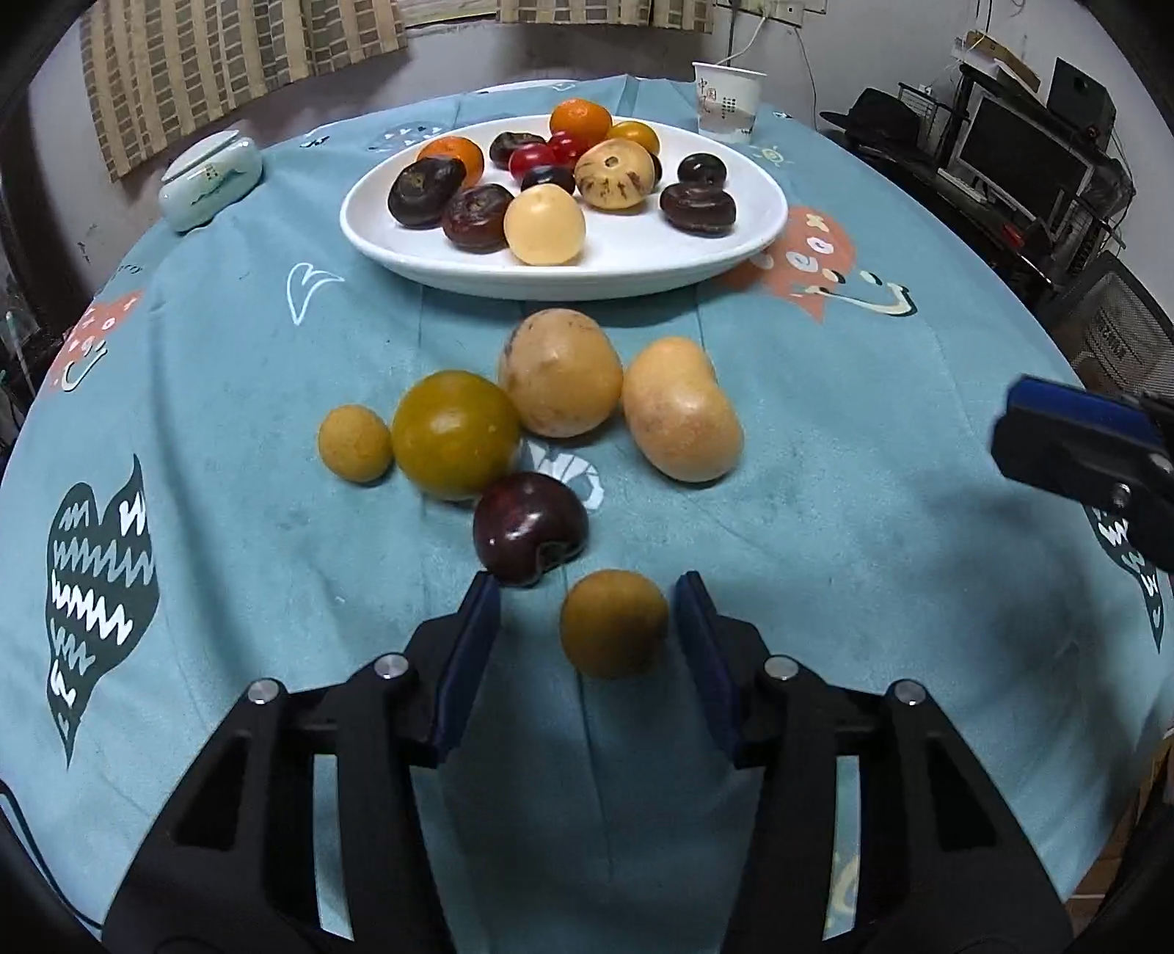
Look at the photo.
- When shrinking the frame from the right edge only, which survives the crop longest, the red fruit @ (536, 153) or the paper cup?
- the red fruit
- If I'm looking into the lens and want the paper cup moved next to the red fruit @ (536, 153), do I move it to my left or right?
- right
